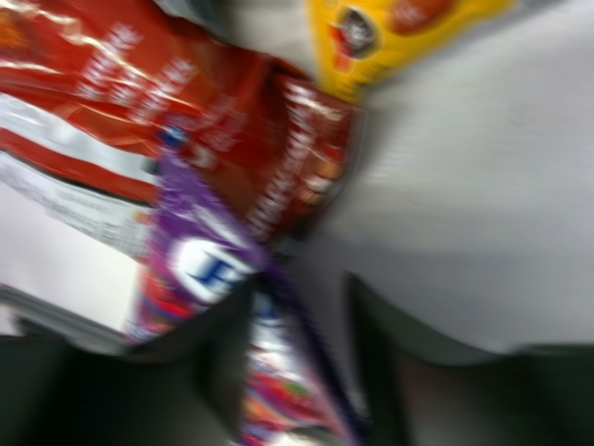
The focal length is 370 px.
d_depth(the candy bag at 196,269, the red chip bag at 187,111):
4.4 cm
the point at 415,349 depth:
7.0 cm
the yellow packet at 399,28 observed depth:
9.0 cm
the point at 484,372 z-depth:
3.9 cm
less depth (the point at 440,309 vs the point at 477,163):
the point at 477,163
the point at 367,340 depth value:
9.2 cm
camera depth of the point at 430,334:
8.2 cm
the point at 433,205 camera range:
12.9 cm
